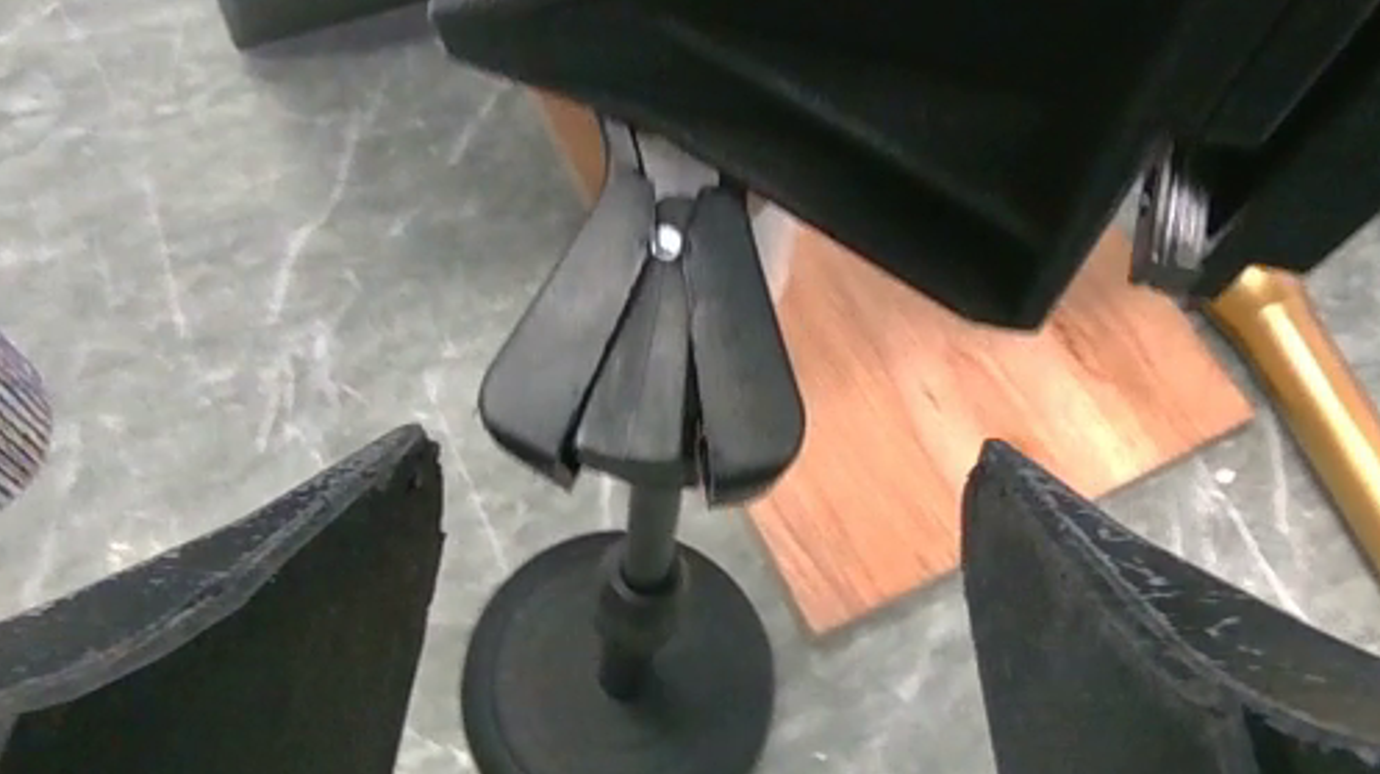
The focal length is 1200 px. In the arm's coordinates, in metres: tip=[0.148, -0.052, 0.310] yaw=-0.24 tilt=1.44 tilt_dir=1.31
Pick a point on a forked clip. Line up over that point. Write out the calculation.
Forked clip: pixel (648, 370)
Spot straight below the gripper: (703, 455)
Gap right in the picture ≈ -0.008 m
Gap up in the picture ≈ 0.010 m
Picture right, in the arm's axes = (cos(yaw), sin(yaw)) = (cos(-0.24), sin(-0.24)) = (0.971, -0.238)
Picture up, in the arm's axes = (-sin(yaw), cos(yaw)) = (0.238, 0.971)
Move = gap right × picture right + gap up × picture up = -0.008 × (0.971, -0.238) + 0.010 × (0.238, 0.971) = (-0.005, 0.012) m
Target = tip + move = (0.148, -0.052) + (-0.005, 0.012) = (0.143, -0.040) m
Length of the move = √((-0.005)² + 0.012²) = 0.013 m
Lined up to begin with (within 0.02 m)? 0.013 < 0.02, so yes
